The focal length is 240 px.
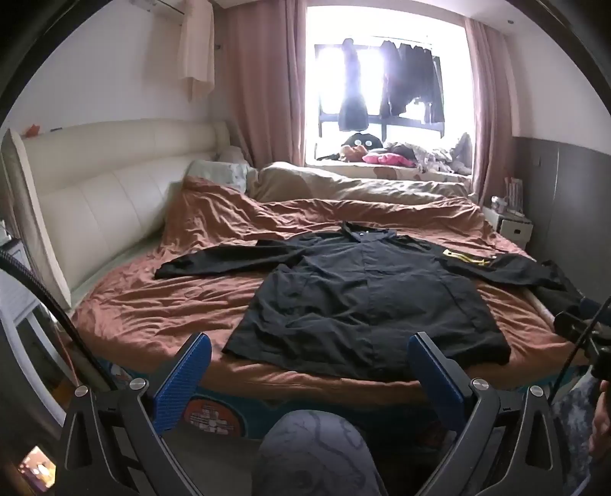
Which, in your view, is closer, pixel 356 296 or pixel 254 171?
pixel 356 296

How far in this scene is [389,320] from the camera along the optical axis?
0.456 m

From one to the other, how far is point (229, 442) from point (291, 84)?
212.4 cm

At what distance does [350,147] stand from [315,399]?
2.197 meters

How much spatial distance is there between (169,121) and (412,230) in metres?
1.539

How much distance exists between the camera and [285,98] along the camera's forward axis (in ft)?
4.922

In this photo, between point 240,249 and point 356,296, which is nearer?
point 356,296

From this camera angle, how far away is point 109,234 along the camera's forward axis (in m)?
0.720

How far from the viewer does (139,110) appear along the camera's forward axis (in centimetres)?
86.7

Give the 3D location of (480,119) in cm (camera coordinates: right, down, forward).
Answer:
(152.7, -124.7, 131.0)

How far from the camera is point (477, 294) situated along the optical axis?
0.486m

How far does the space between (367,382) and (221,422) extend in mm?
353

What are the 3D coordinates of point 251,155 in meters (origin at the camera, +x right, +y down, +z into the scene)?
(-0.437, -0.874, 1.726)

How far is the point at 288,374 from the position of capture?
356 millimetres

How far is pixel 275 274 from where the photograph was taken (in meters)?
0.632

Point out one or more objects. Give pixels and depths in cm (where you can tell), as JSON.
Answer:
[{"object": "beige quilt", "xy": [343, 187], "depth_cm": 137.1}, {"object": "rumpled rust-brown duvet", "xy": [153, 305], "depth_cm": 53.4}, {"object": "large black shirt", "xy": [367, 298], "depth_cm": 52.4}, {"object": "cream padded headboard", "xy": [94, 206]}]

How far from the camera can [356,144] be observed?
6.916 ft

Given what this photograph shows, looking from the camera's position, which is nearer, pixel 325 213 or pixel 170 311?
pixel 170 311
